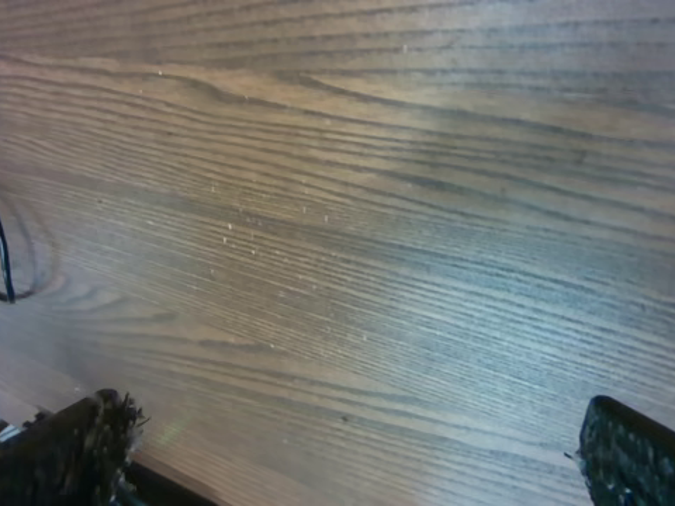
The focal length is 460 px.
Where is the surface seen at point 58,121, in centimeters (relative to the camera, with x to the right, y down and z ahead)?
(-17.6, -8.3, 29.6)

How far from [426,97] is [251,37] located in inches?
3.43

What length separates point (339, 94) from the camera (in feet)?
0.655

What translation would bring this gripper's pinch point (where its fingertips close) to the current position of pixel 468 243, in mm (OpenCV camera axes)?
(53, -38, 105)

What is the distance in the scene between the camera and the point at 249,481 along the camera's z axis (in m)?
0.371

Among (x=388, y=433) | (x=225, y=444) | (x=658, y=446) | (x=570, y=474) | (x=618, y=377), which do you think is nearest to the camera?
(x=658, y=446)

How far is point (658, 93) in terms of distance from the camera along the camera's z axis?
14.5cm

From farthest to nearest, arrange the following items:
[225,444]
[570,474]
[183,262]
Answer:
[225,444]
[183,262]
[570,474]

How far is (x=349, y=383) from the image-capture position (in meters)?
0.270

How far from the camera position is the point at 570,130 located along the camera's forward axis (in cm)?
16.2

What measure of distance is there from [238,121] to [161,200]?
8.4 cm

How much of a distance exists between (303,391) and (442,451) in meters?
0.093

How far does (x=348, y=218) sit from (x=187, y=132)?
10.1 cm

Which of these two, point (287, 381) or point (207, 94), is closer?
point (207, 94)

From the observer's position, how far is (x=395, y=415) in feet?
0.863

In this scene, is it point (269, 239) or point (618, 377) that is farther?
point (269, 239)

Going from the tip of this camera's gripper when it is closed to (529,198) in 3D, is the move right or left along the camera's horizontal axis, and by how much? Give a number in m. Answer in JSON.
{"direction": "right", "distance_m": 0.072}

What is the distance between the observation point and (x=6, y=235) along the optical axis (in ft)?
1.269

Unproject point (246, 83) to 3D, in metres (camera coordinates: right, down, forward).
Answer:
(-0.043, -0.081, 0.220)

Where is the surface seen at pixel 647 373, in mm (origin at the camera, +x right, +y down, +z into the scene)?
(131, 51, 185)

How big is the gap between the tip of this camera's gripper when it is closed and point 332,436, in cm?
22.0

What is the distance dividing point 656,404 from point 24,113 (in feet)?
1.299

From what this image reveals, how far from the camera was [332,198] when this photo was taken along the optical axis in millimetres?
223

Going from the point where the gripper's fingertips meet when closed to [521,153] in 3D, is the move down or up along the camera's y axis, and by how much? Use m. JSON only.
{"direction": "up", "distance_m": 0.073}

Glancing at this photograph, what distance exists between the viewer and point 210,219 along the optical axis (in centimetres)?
26.8

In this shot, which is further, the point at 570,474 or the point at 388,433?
the point at 388,433

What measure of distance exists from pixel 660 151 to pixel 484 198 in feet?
0.209
